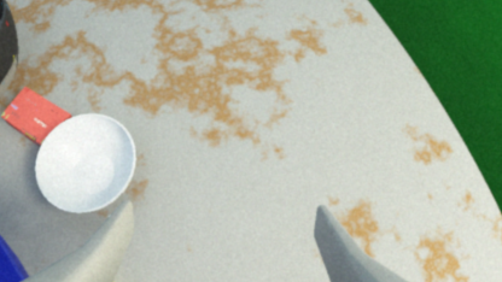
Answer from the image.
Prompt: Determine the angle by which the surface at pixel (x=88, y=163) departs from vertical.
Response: ~90°

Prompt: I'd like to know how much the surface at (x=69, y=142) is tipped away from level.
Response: ~45°

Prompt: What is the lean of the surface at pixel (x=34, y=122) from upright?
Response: ~90°

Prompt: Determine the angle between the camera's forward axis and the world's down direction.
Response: ~27°

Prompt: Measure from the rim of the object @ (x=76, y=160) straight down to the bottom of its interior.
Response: ~2.5 cm

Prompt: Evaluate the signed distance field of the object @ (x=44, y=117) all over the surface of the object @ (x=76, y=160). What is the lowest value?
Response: ~0.9 cm

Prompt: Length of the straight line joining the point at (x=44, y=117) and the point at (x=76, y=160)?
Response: ~5.0 cm

